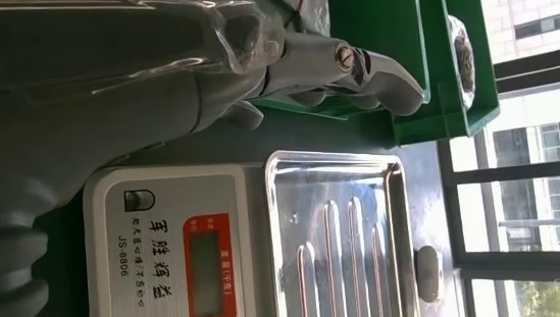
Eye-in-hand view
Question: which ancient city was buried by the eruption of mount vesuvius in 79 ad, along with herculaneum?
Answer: pompeii was buried by that eruption.

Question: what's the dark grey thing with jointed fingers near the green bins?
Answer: it's a robot hand.

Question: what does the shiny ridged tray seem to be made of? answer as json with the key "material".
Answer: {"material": "metal"}

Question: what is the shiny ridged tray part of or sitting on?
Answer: the weighing scale

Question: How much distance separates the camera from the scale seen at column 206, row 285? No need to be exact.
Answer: 11 in

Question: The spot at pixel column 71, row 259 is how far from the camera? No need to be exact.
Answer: 10 in

